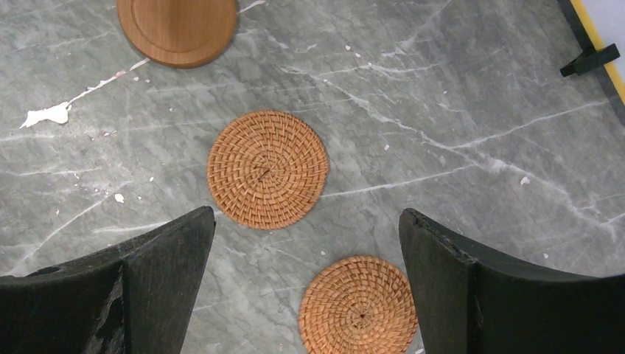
i need the depth for point 73,158
Report lengths in inches. The distance from the camera to point 73,158 is 9.8 inches.
Point 270,290 — depth (inches)? The distance between the lens and point 270,290 is 10.7 inches.
How far is point 73,158 to point 134,112 (inches)? A string stretched from point 73,158 to point 134,112 would measure 2.3 inches.
Depth reading at point 25,206 (inches)? Point 25,206 sits 9.6 inches from the camera.
Can you measure point 62,321 to point 506,182 (inches)? The straight-line distance between point 62,321 and point 506,182 is 13.0 inches.
